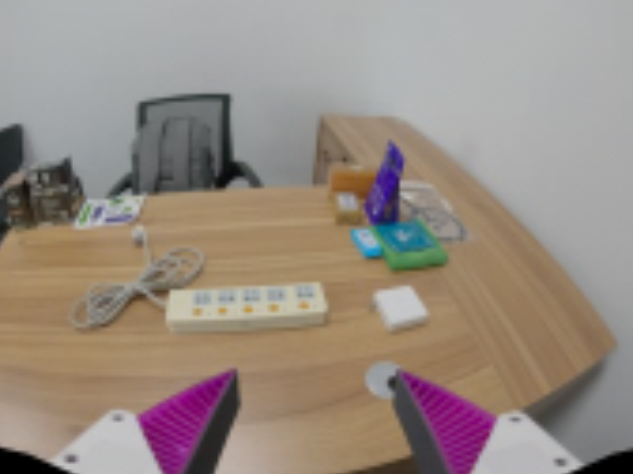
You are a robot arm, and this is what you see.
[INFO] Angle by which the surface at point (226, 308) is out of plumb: 89°
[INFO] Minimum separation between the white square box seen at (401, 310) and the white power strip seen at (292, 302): 0.09 meters
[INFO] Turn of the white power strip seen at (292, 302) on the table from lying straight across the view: 10°
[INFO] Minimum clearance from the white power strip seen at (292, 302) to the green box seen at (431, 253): 0.18 meters
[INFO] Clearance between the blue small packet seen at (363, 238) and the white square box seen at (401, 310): 0.11 meters
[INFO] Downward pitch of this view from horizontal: 36°
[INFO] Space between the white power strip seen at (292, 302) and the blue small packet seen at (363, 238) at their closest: 0.16 meters
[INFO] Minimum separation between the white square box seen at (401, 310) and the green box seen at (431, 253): 0.07 meters
